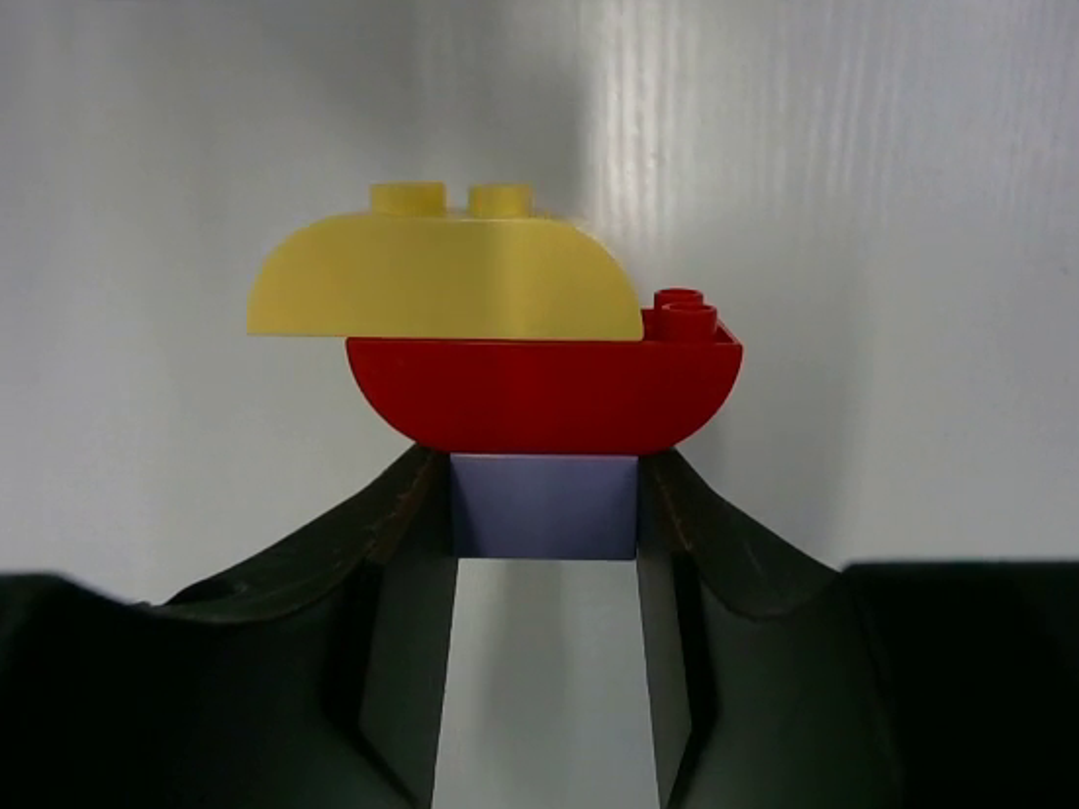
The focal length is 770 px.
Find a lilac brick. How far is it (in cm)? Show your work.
Location: (547, 506)
Endpoints: (545, 455), (545, 559)
Span in the image = 559 − 455 = 104 px
Physical span ≈ 1.8 cm
Distance from the camera = focal length × physical span ÷ span in the image = 770 × 1.8 ÷ 104 = 13.3 cm
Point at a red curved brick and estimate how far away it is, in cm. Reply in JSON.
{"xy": [537, 388], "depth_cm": 12.3}
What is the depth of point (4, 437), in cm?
22.6
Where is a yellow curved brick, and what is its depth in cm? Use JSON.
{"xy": [439, 275], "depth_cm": 11.9}
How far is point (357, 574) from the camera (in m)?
0.080
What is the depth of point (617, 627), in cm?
21.2
